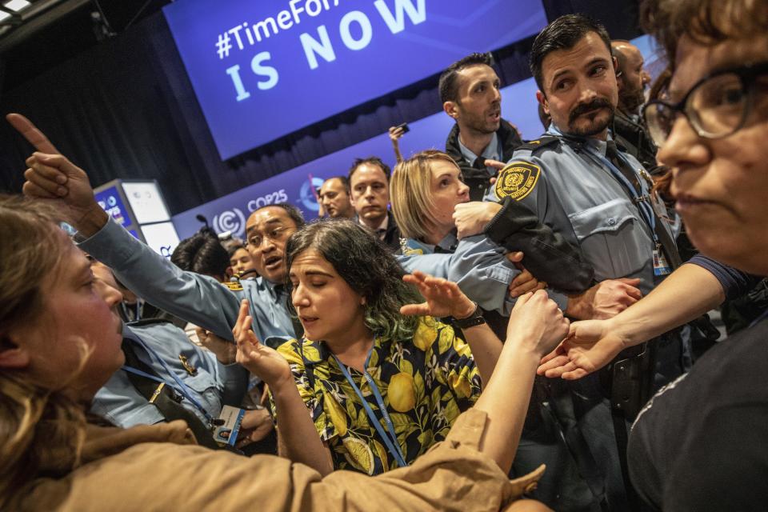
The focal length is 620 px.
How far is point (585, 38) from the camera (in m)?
1.32
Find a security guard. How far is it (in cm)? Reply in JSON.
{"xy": [202, 288], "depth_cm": 168.2}
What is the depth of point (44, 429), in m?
0.78
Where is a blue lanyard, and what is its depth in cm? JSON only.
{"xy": [370, 412], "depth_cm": 124.9}
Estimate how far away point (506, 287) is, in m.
1.32
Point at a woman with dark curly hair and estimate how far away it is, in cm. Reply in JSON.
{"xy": [372, 354], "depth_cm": 130.9}
